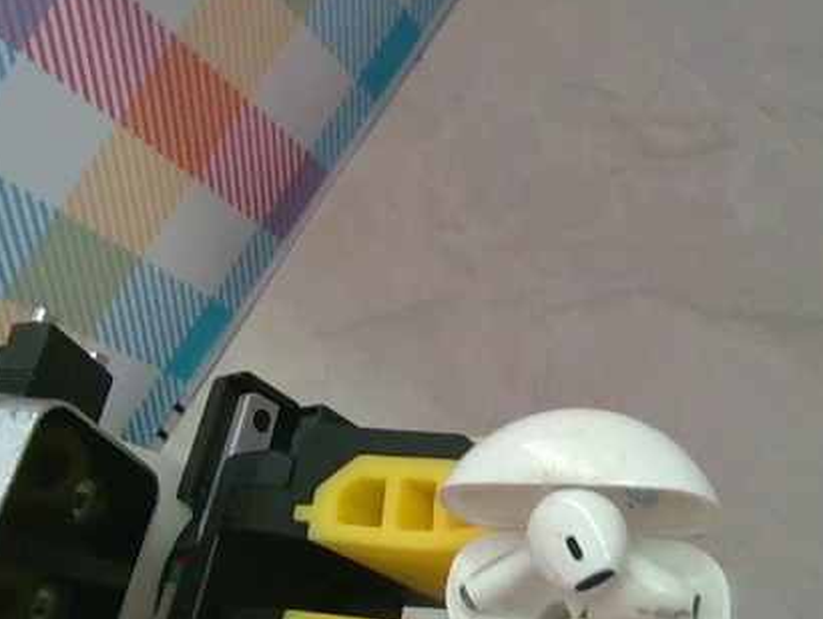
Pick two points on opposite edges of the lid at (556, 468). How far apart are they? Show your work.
Real size ≈ 4.0 cm
Endpoints: (455, 464), (704, 475)
Size in the image = √((704 - 455)² + (475 - 464)²) = 249 px
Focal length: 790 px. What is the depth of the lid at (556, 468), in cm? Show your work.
Distance from the camera = focal length · real size / size in the image = 790 · 4.0 / 249 = 12.7 cm
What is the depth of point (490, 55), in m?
0.68
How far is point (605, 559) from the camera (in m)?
0.12
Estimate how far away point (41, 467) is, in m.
0.12
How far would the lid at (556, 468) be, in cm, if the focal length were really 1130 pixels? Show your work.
Distance from the camera = focal length · real size / size in the image = 1130 · 4.0 / 249 = 18.2 cm
